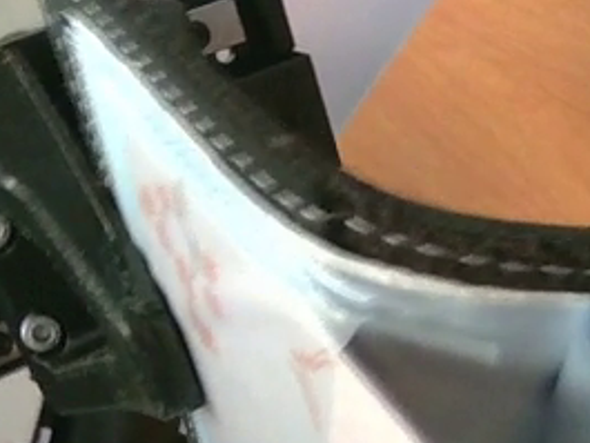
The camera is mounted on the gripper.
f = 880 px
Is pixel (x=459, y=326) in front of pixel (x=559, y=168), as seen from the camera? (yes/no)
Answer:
Yes.
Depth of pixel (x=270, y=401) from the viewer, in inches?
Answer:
3.4 inches.
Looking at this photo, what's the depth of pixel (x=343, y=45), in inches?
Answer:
28.3 inches.
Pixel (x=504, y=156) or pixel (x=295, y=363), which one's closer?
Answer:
Pixel (x=295, y=363).
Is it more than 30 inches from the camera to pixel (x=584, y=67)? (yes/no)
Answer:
No.
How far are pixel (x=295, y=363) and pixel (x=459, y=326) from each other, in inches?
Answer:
0.7 inches.
